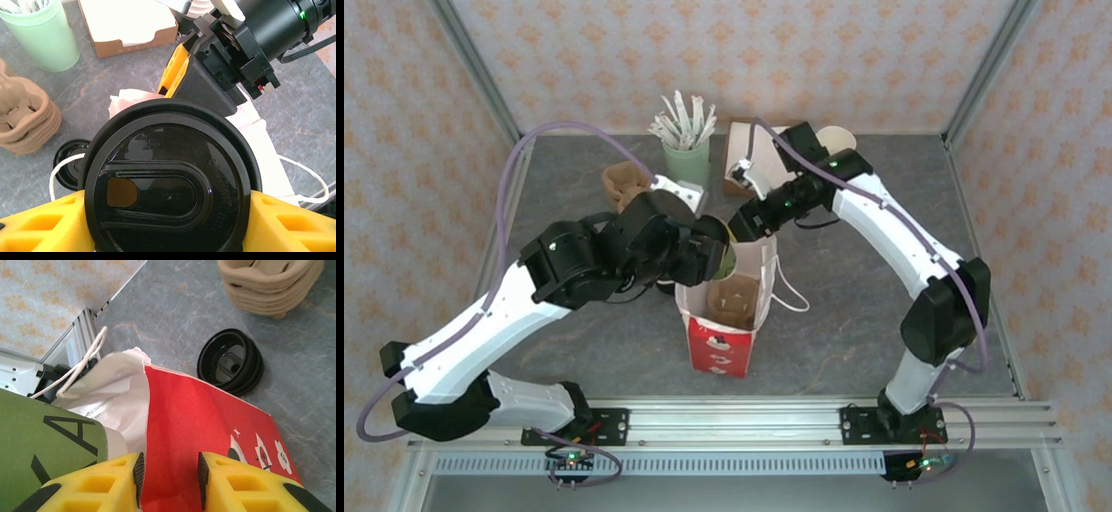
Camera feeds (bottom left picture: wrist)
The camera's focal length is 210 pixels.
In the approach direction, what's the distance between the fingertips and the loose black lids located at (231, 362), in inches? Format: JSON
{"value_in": 8.0}
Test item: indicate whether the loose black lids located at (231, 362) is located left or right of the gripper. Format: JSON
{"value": "right"}
